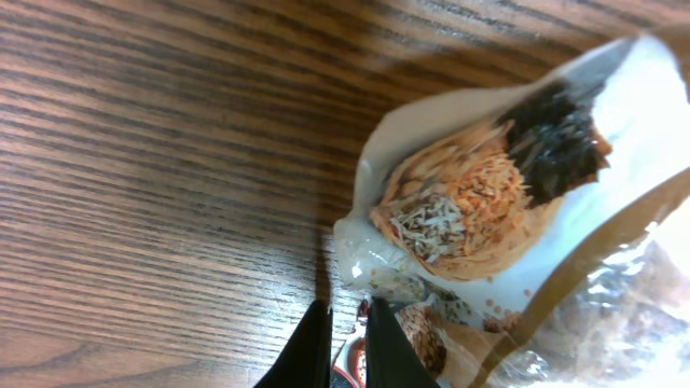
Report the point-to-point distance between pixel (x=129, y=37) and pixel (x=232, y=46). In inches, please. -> Approximately 0.8 inches.
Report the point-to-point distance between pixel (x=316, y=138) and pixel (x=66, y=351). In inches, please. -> Approximately 4.2 inches.
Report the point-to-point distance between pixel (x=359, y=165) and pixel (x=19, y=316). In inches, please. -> Approximately 4.3 inches.
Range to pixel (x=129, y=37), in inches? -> Looks like 2.6 inches.
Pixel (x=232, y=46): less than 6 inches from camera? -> yes
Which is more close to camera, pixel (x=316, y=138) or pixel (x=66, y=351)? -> Pixel (x=316, y=138).
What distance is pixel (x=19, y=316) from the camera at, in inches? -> Around 3.9 inches.
